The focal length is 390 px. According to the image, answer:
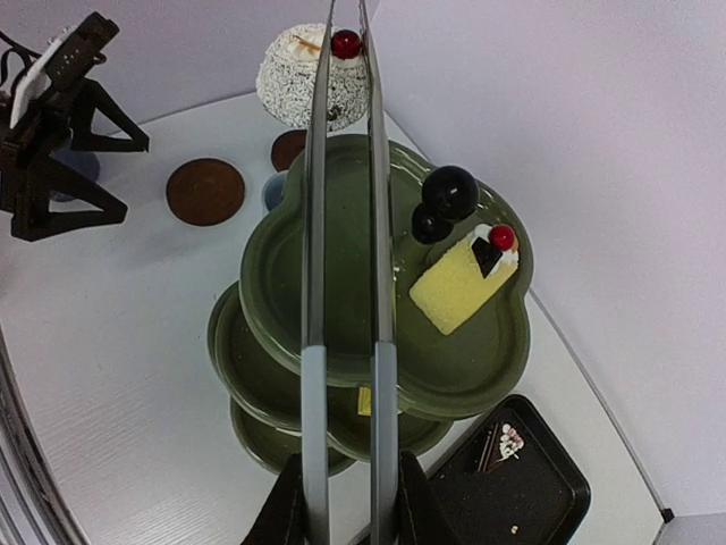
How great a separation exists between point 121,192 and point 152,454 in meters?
0.342

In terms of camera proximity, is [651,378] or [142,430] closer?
[142,430]

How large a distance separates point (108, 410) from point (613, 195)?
2.234 ft

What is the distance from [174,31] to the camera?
427 millimetres

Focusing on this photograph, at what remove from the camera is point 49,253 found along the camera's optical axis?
1.291 feet

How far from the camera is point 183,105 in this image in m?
0.554

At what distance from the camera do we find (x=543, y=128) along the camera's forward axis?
490 mm

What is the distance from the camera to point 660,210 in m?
0.400

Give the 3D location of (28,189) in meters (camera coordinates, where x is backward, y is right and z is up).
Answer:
(-0.184, -0.207, 0.054)

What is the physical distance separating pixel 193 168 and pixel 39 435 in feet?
1.316

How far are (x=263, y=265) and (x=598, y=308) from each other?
545 millimetres

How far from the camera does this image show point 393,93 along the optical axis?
0.681 meters

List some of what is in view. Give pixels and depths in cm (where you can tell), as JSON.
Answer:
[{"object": "cherry", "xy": [346, 44]}, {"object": "yellow slice", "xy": [463, 279], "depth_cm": 20.4}]

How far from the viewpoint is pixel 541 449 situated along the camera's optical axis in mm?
483

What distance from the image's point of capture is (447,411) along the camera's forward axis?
0.634ft

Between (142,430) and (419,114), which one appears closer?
(142,430)

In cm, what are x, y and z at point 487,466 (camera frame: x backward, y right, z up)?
(-43.7, 16.8, -24.5)

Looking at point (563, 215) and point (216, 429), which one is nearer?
point (216, 429)
